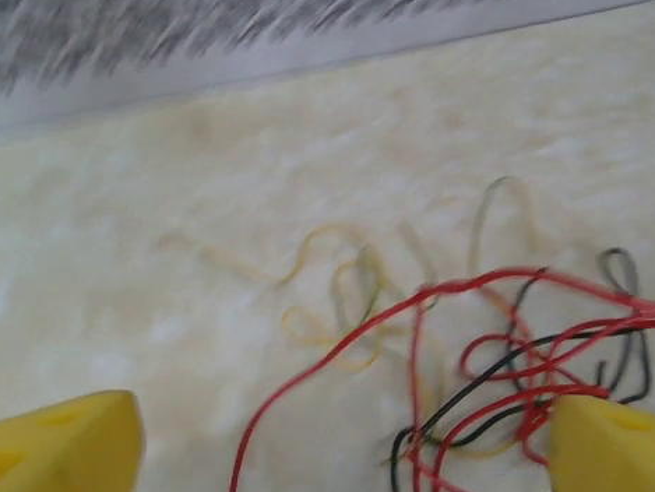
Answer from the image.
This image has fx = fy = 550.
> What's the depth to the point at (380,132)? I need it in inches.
15.6 inches
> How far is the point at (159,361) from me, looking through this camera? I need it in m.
0.291 meters
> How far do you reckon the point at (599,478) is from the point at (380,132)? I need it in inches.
13.4 inches
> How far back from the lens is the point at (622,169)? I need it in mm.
414 millimeters
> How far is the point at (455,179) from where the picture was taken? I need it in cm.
38.5 centimeters
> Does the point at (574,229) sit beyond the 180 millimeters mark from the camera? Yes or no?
Yes
